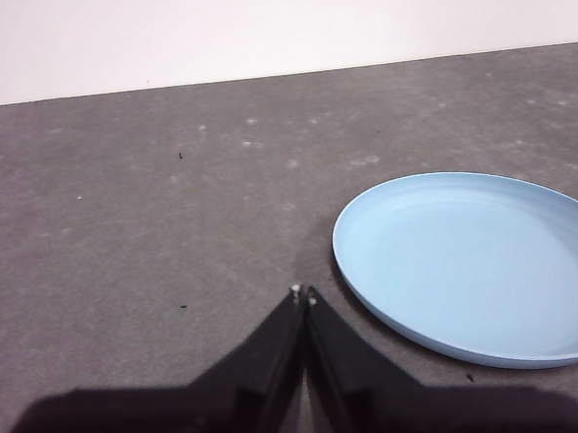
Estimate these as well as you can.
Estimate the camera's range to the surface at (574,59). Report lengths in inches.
About 30.1 inches
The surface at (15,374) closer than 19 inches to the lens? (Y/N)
Y
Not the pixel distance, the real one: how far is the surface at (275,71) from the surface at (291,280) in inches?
About 21.1 inches
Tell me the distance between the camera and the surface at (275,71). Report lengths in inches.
About 30.0 inches
